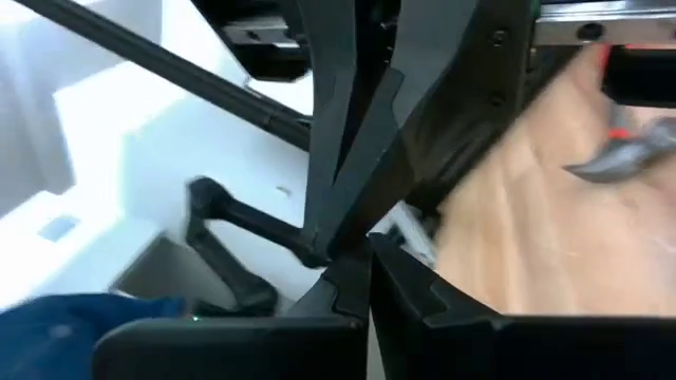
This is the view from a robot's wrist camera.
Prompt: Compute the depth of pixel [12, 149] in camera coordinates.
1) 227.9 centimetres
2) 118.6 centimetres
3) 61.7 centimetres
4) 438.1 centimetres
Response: 1

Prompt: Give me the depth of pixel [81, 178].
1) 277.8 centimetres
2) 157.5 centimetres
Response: 1

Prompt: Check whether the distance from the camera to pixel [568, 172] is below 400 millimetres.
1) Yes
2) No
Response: 1

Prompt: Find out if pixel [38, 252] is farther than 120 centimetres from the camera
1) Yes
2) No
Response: 1

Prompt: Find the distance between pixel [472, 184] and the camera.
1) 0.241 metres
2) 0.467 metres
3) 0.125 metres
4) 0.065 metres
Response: 2

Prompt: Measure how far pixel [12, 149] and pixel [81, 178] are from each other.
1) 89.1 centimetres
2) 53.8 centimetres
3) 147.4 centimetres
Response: 2

